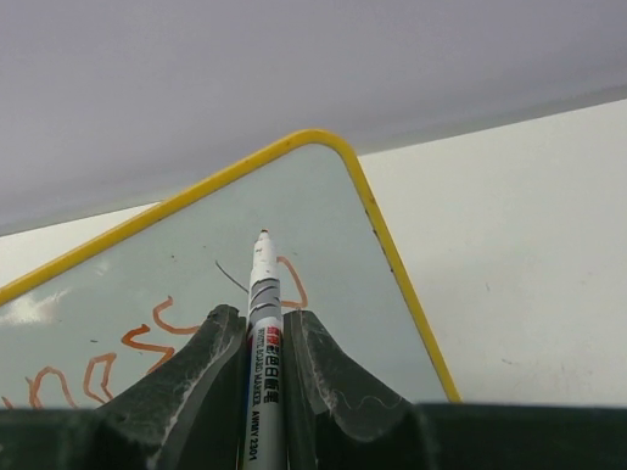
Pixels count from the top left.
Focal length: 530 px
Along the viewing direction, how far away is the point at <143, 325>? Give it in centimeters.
roughly 21.9 centimeters
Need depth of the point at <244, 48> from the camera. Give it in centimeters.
roughly 48.0 centimeters
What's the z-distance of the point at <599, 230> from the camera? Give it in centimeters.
roughly 39.6 centimeters
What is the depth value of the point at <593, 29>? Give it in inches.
roughly 18.4 inches
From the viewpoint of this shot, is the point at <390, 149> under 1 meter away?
yes
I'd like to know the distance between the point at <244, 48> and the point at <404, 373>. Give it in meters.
roughly 0.344 meters
